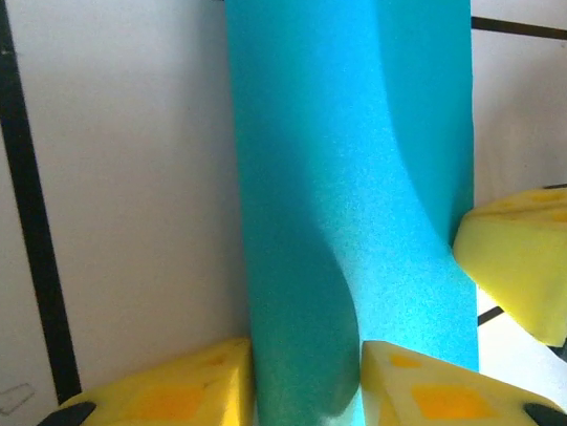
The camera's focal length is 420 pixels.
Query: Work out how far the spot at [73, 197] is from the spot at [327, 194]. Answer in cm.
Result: 4.7
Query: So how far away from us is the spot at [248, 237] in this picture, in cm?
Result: 8.6
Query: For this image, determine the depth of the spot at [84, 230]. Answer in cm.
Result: 7.6
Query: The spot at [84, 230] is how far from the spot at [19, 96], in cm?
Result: 2.4
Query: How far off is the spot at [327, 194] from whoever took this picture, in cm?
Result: 8.5
